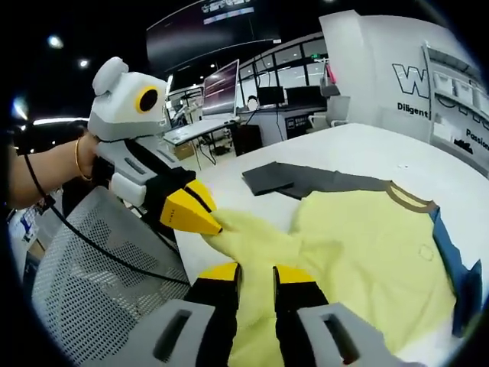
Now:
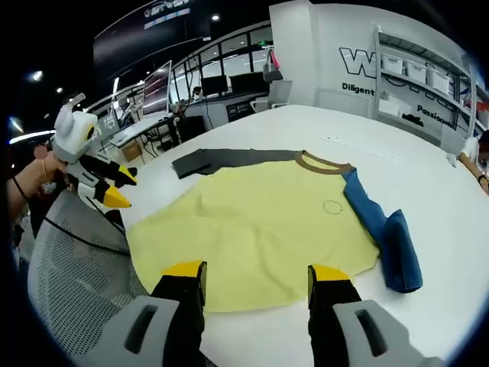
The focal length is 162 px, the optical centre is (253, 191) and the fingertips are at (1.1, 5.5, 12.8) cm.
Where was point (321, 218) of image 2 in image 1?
[418, 264]
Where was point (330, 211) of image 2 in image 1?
[425, 257]
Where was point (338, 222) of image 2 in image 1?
[432, 270]
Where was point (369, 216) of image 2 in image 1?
[454, 265]
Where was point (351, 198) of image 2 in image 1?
[440, 243]
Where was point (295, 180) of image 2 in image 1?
[389, 216]
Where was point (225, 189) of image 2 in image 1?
[322, 220]
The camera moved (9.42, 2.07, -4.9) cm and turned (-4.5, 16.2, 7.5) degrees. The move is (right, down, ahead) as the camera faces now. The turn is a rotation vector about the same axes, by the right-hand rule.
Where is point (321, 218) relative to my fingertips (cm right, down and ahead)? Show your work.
Match in image 1: (418, 264)
Lens distortion: too large to triangulate
Depth by eye ≈ 22.8 cm
Right of the camera ≈ 10.2 cm
Down from the camera ≈ 4.1 cm
From the fingertips = (right, down, depth) - fingertips = (10.2, 4.1, 22.8) - (1.1, 5.5, 12.8) = (9.1, -1.4, 10.0) cm
Between the fingers? no
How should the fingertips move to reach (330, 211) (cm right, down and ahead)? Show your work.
Match in image 1: (425, 257)
Lens distortion: too large to triangulate
Depth by eye ≈ 23.6 cm
Right of the camera ≈ 12.2 cm
Down from the camera ≈ 3.2 cm
From the fingertips = (right, down, depth) - fingertips = (12.2, 3.2, 23.6) - (1.1, 5.5, 12.8) = (11.1, -2.3, 10.8) cm
Between the fingers? no
